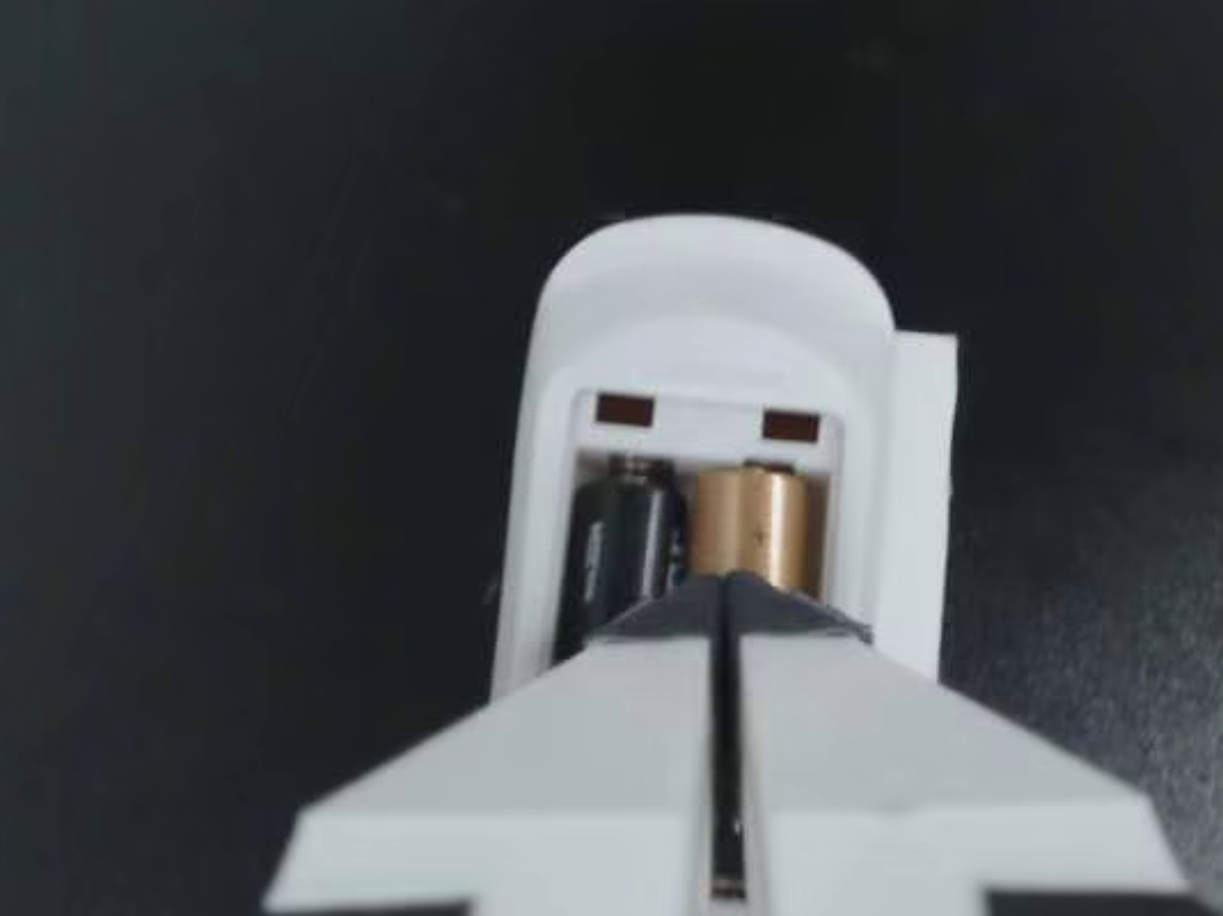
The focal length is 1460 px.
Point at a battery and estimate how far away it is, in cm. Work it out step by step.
Pixel: (624, 543)
Edge pixels: (566, 554), (684, 569)
Apparent span = √((684 - 566)² + (569 - 554)²) = 119 px
Actual span ≈ 1.4 cm
Distance = focal length × actual span / apparent span = 1460 × 1.4 / 119 = 17.2 cm
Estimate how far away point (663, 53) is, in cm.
20.9
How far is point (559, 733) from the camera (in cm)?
8.0
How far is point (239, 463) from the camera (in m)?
0.198
